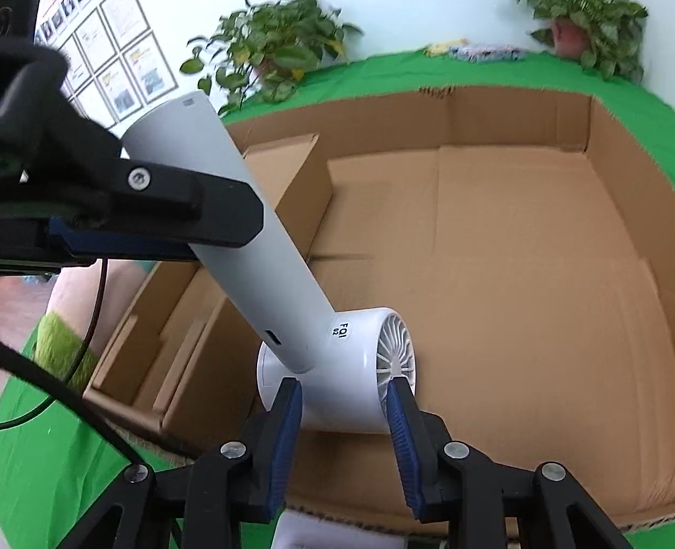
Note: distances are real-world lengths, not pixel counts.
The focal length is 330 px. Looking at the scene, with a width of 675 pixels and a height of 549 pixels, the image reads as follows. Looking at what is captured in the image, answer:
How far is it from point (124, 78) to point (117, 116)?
0.253m

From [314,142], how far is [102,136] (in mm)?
244

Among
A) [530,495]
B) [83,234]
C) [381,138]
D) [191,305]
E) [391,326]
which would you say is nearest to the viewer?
[530,495]

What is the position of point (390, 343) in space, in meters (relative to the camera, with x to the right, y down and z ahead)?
(0.022, 0.029, 0.138)

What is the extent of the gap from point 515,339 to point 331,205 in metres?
0.208

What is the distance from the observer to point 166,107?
3.11 inches

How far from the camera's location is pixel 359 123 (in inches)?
13.41

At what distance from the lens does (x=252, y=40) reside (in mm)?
756

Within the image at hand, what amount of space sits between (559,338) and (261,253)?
0.558 ft

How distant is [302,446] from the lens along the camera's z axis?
163 millimetres

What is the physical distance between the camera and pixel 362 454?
153 mm

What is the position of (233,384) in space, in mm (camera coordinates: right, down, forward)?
(-57, 59, 168)

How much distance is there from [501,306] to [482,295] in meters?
0.015

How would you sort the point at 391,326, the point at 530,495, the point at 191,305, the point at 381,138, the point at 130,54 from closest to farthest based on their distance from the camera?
the point at 530,495
the point at 391,326
the point at 191,305
the point at 381,138
the point at 130,54

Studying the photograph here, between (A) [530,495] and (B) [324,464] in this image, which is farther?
(B) [324,464]

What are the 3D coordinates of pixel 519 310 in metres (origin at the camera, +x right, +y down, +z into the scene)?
(0.113, 0.021, 0.182)

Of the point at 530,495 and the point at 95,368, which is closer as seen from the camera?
the point at 530,495

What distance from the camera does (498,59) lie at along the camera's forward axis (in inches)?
25.73

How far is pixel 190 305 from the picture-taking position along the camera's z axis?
0.711 feet

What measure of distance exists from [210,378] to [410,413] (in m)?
0.104

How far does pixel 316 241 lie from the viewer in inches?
11.10

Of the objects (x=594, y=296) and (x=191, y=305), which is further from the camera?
(x=191, y=305)

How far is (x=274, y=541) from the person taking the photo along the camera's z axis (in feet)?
0.401
